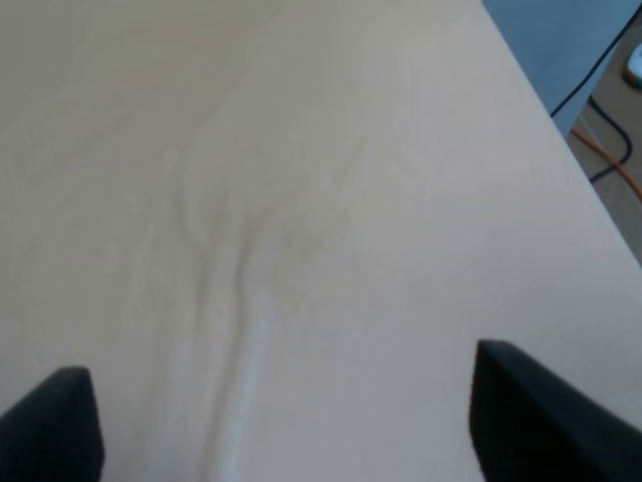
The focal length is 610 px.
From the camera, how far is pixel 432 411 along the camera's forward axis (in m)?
0.363

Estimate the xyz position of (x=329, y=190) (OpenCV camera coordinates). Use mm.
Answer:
(2, -45, 439)

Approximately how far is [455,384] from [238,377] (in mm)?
131

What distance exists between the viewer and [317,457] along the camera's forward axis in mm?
350

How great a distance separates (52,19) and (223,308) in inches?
12.23

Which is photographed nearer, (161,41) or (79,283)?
(79,283)

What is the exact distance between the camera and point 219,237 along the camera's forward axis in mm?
420

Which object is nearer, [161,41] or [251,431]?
[251,431]

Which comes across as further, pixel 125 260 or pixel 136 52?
pixel 136 52

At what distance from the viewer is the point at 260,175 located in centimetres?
44.5

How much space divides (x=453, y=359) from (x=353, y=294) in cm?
7.5

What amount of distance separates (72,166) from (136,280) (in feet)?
0.360

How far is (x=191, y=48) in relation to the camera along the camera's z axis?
0.506 metres

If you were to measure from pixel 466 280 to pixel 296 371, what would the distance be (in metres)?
0.126

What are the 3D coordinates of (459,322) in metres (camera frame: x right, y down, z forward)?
(0.084, 0.044, 0.390)

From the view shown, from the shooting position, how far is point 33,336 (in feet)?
1.263

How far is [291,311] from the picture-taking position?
393 mm

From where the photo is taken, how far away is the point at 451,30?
1.697 feet

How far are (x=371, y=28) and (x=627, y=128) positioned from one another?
46.31 inches

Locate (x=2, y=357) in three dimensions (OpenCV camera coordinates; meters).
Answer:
(-0.198, 0.063, 0.378)

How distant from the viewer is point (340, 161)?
45.2 centimetres
